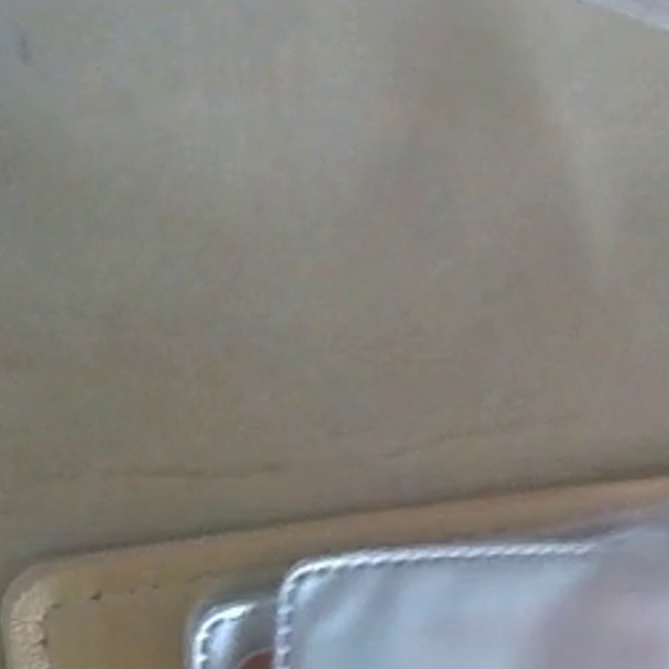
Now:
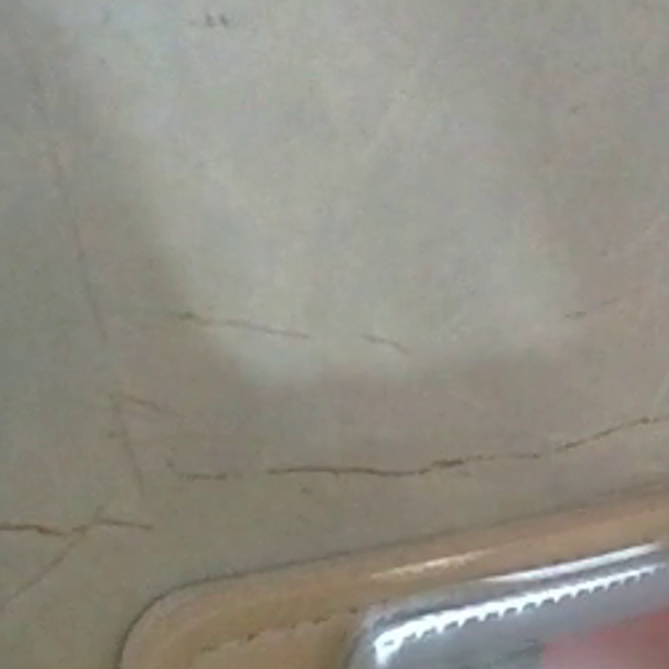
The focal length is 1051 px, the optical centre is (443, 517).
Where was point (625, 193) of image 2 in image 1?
[403, 245]
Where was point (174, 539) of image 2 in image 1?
[30, 521]
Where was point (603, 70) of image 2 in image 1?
[353, 153]
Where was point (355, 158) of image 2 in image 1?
[132, 242]
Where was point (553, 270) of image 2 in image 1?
[342, 310]
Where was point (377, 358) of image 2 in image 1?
[182, 386]
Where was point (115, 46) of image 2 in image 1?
out of view
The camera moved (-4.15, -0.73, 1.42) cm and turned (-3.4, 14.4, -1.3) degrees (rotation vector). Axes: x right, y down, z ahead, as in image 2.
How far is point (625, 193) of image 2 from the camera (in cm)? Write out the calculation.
Match in image 1: (403, 245)
Lens distortion: small
Corrected for the turn = (403, 245) rotated by (3.4, -14.4, 1.3) degrees = (134, 160)
Parallax in x = 134 - 625 = -491 px
Pixels from centre = 134 - 443 = -309 px
Depth = (focal length * move right - pixels from centre * move ahead) / parallax = (1051 * (-4.15) - (-309) * 1.42) / (-491) = (-4361.65 - (-438.78)) / (-491) = -3922.87 / (-491) = 8.0 cm
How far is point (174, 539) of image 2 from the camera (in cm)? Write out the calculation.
Match in image 1: (30, 521)
Lens distortion: small
Corrected for the turn = (30, 521) rotated by (3.4, -14.4, 1.3) degrees = (-317, 440)
Parallax in x = -317 - 174 = -491 px
Pixels from centre = -317 - 443 = -760 px
Depth = (focal length * move right - pixels from centre * move ahead) / parallax = (1051 * (-4.15) - (-760) * 1.42) / (-491) = (-4361.65 - (-1079.2)) / (-491) = -3282.45 / (-491) = 6.7 cm
